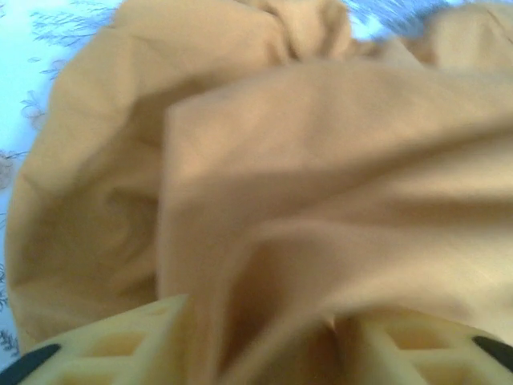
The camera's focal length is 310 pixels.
(1) Gripper needs to face the shirt at column 321, row 160. What's the shift across and up/down? Measure in cm. Positive means right and up.
Solution: (+1.8, +3.9)
